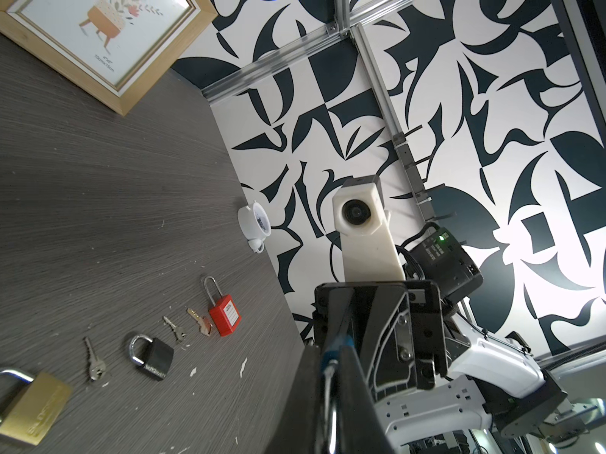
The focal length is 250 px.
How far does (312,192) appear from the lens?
73.7 centimetres

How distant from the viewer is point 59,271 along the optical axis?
24.7 cm

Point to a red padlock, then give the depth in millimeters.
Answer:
[225,316], 406 millimeters

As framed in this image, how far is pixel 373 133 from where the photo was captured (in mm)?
689

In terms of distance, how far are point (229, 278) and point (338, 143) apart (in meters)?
0.448

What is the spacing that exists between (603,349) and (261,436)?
880mm

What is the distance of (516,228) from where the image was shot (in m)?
0.640

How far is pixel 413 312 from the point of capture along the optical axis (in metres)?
0.183

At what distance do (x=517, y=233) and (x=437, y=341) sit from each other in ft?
2.221

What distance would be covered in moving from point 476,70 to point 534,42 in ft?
0.507

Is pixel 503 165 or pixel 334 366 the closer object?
pixel 334 366

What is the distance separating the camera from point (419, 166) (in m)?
0.671

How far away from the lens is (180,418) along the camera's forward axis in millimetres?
303

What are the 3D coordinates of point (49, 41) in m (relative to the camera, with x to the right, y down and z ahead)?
(-0.264, -0.182, 0.287)

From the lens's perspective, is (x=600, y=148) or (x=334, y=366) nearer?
(x=334, y=366)

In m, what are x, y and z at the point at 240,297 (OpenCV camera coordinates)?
(-0.115, 0.124, 0.502)

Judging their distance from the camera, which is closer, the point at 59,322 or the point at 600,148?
the point at 59,322

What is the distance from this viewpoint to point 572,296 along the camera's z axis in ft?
2.066
